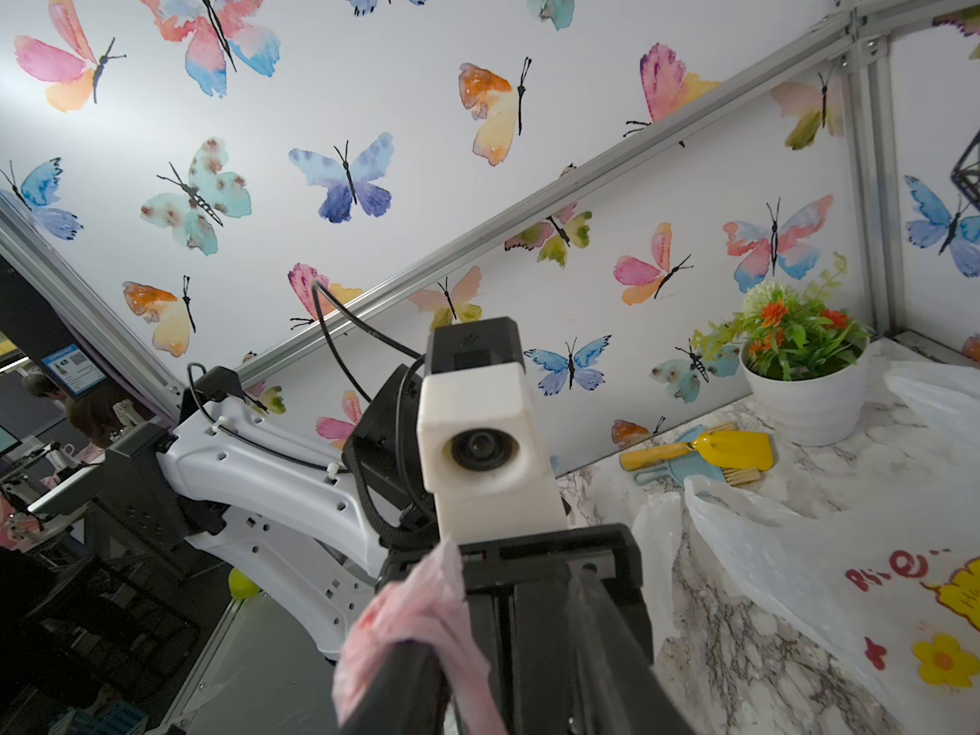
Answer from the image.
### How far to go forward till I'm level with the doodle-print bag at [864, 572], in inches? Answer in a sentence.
Counting only the direction the gripper points, the doodle-print bag at [864, 572] is ahead of the jaw tips by 6.9 inches.

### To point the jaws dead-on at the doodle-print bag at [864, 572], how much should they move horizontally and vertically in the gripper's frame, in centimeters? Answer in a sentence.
The in-plane displacement from the gripper axis to the doodle-print bag at [864, 572] amounts to 30.4 centimeters to the right and 21.1 centimeters down.

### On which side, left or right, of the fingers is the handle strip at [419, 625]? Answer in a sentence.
In the photo, the handle strip at [419, 625] is found to the left of the gripper.

